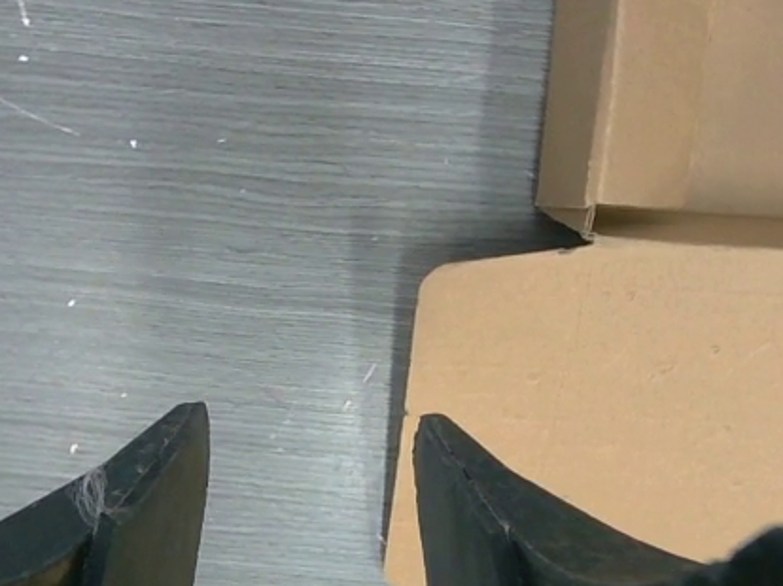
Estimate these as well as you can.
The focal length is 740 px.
**Question:** Along the gripper's pointing direction, how far is the fingertip plane from the box at column 749, row 169?
**Answer:** 16.2 cm

**Question:** Where does the box at column 749, row 169 sit laterally compared with the fingertips?
**Answer:** Right by 18.0 cm

